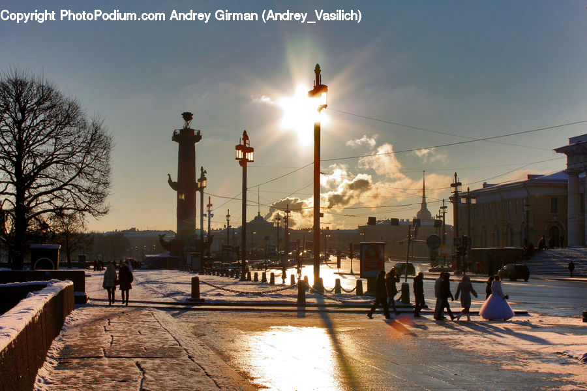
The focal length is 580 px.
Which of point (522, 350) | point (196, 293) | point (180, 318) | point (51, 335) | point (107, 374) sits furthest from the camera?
point (196, 293)

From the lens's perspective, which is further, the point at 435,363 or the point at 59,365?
the point at 435,363

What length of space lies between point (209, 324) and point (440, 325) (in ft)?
22.2

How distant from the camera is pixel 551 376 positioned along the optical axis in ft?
30.8

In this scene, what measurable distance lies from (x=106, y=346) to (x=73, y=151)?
3007 cm

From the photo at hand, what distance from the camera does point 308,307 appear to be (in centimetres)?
2248

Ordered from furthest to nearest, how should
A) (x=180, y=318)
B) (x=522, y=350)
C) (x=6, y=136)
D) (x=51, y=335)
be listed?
1. (x=6, y=136)
2. (x=180, y=318)
3. (x=522, y=350)
4. (x=51, y=335)

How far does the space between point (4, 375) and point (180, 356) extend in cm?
485

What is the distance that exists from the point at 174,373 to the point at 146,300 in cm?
1582

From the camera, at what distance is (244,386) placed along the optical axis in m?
8.12

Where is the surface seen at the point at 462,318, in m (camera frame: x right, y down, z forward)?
(5.66, 4.14, 19.62)

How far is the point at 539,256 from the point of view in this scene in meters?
63.9

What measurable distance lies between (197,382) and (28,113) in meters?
32.9

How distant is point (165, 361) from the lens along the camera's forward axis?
938cm

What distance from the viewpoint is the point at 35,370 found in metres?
7.45

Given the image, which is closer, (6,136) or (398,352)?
(398,352)

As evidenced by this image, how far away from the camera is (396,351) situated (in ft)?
39.2

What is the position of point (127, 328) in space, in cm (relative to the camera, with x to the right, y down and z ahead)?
(-371, 298, 1308)

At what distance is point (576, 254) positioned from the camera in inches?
2434

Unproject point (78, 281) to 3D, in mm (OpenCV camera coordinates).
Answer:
(-8134, 3259, 22125)

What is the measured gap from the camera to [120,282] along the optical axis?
2231cm

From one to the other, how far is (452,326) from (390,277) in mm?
3332
